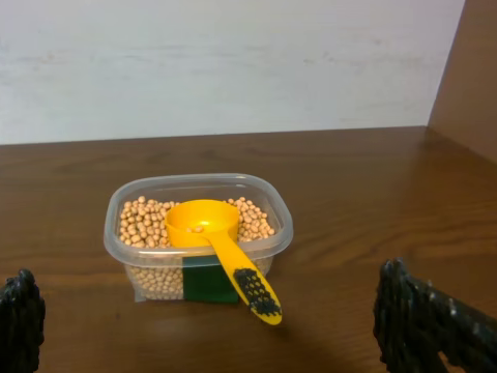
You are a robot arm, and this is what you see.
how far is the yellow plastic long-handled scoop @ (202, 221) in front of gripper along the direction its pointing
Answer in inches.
8.2

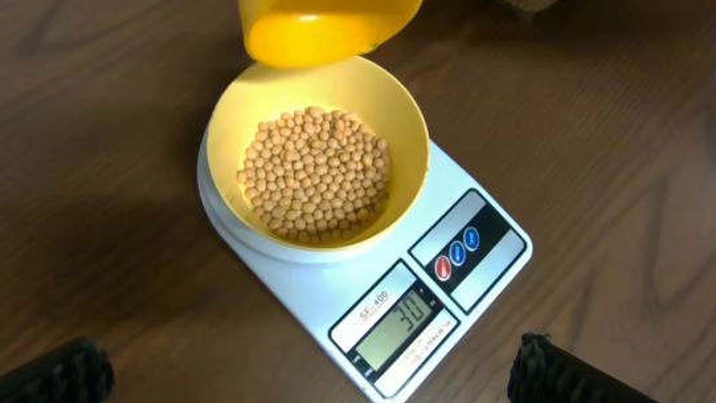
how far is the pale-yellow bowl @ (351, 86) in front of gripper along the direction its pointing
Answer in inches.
8.0

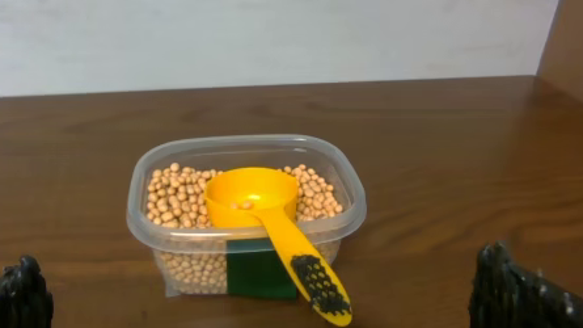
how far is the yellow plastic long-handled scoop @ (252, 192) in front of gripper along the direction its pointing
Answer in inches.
8.3

